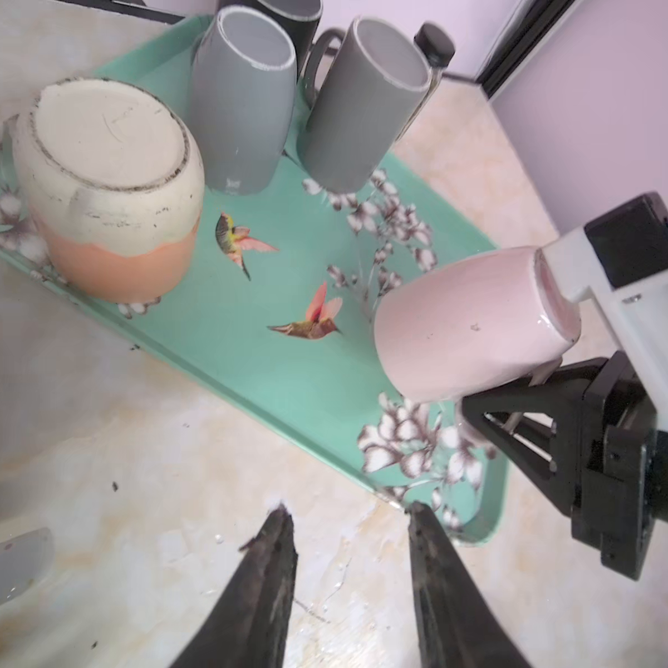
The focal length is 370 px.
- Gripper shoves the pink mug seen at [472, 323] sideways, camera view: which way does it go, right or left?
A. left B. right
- B
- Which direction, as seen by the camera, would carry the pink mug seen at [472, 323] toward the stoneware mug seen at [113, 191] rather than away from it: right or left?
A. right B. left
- B
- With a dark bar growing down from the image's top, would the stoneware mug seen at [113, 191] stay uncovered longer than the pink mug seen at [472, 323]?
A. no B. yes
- A
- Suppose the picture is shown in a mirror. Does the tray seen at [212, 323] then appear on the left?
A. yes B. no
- B
